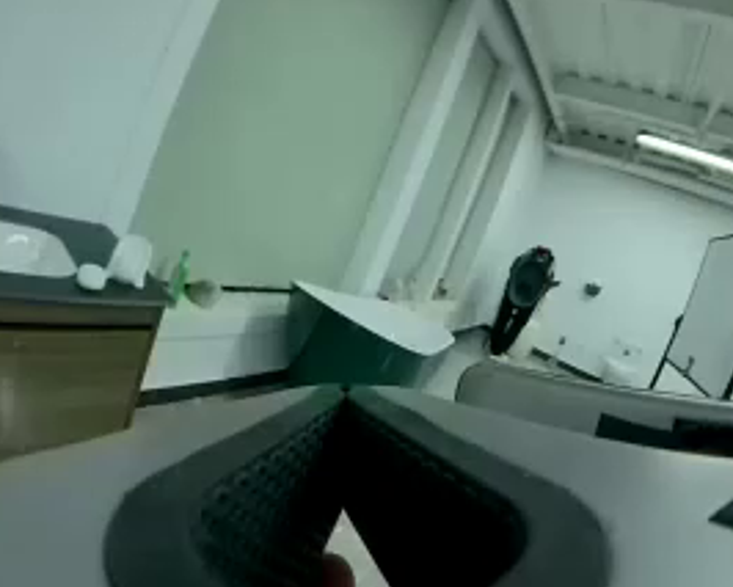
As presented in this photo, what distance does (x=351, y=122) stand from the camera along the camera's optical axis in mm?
2036

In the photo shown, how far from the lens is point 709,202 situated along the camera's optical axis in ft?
13.31

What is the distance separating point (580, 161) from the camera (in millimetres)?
4650

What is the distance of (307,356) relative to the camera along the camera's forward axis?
1922mm

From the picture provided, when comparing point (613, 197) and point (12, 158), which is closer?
point (12, 158)

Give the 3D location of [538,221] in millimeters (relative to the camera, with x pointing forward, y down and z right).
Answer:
(4921, -818, 2133)

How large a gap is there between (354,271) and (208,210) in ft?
3.91

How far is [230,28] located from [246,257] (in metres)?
1.04

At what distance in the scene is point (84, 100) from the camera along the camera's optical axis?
86.6 cm

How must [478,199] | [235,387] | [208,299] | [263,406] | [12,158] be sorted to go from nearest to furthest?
1. [263,406]
2. [12,158]
3. [208,299]
4. [235,387]
5. [478,199]

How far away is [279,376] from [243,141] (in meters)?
1.24

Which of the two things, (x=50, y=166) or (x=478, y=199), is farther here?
(x=478, y=199)

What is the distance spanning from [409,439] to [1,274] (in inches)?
33.22

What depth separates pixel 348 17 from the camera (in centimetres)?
165.4

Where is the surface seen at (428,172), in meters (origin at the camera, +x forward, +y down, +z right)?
(2.889, -0.860, 0.457)

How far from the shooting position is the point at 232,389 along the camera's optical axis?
1.97 m

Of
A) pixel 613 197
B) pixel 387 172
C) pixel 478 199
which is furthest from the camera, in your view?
pixel 613 197

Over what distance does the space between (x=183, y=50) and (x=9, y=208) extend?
663 millimetres

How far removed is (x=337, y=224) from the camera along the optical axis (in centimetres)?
237.0

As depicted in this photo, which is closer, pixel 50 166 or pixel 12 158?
pixel 12 158

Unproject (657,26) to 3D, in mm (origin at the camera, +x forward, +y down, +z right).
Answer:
(2125, -1674, 2034)

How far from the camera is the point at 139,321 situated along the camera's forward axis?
832 millimetres

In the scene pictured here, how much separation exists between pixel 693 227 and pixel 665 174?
69.7 centimetres
